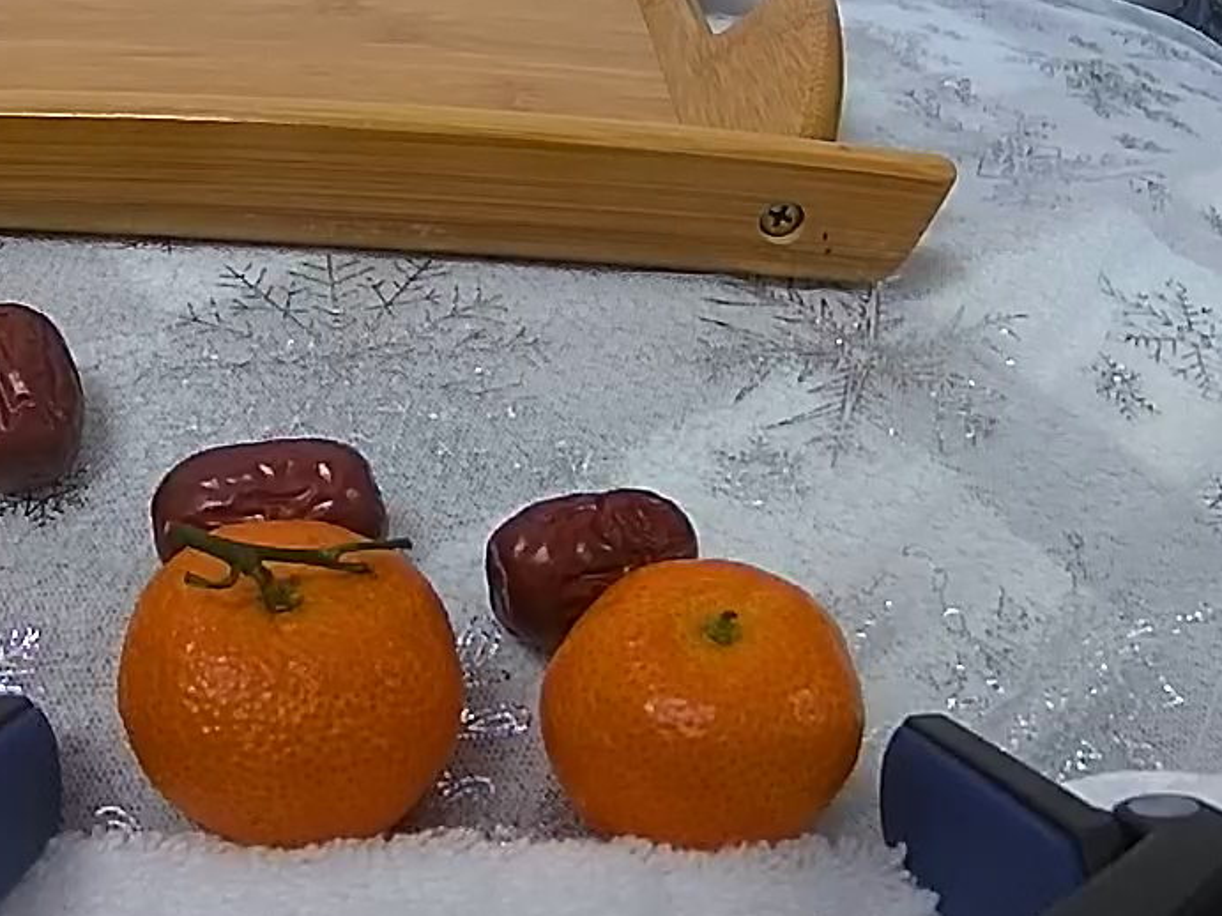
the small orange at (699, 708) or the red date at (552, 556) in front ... small orange
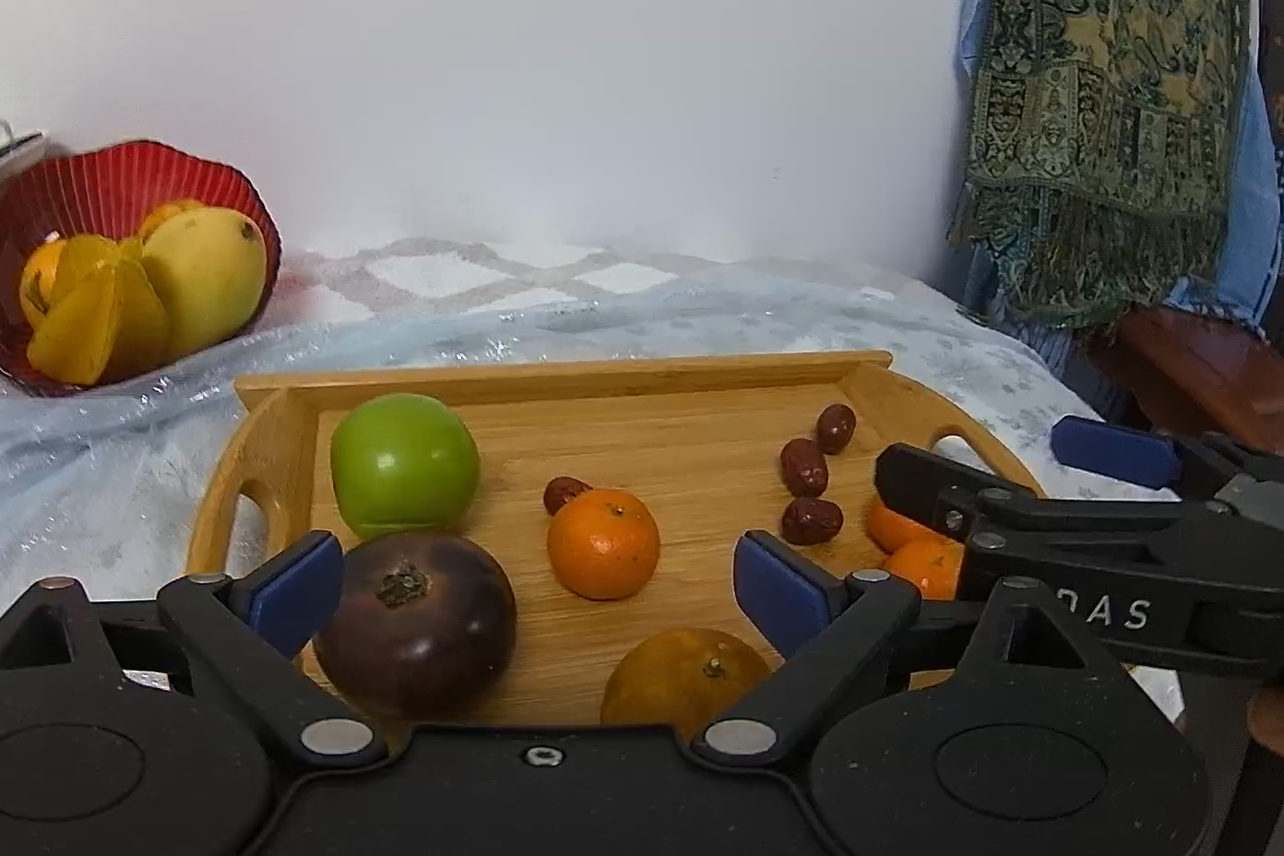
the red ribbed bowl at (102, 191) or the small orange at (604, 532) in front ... small orange
